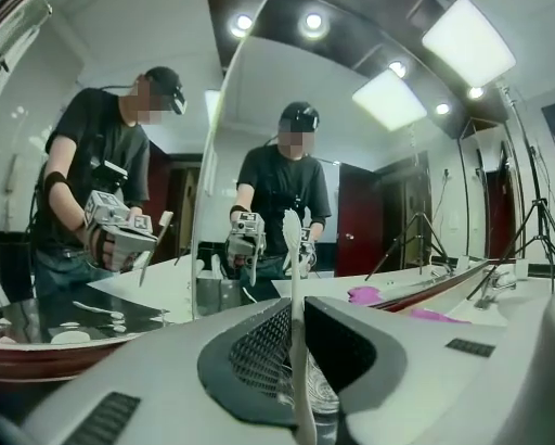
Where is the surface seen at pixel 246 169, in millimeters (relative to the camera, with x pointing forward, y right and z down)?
(809, -161, -268)

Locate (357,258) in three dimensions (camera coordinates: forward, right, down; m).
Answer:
(1.796, 0.948, 0.449)

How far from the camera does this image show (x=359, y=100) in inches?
28.93

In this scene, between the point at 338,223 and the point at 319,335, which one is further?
the point at 338,223

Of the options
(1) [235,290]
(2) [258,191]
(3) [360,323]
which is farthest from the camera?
(2) [258,191]

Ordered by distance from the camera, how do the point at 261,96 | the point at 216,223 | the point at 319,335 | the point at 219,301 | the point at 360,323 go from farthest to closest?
the point at 216,223 → the point at 261,96 → the point at 219,301 → the point at 319,335 → the point at 360,323

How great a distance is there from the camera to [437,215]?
111.1 cm

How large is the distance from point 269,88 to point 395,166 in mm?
1766

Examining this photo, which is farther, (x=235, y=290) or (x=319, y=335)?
(x=235, y=290)

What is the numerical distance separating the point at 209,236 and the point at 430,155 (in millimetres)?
2394

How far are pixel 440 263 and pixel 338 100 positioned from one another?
1.729 meters

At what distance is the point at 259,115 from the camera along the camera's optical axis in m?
1.454

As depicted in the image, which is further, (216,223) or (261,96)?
(216,223)

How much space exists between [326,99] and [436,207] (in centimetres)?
143.5

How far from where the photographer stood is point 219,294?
0.624 metres

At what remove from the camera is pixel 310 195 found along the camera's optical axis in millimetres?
905

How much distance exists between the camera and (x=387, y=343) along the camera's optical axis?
4.4cm

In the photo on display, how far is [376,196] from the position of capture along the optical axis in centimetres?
189.3

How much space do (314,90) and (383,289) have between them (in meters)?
1.476

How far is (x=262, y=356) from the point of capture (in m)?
0.070

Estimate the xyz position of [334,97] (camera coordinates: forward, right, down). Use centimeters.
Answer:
(108.4, 45.0, -104.3)

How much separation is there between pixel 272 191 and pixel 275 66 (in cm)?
94.4

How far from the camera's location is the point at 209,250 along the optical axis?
158.3cm
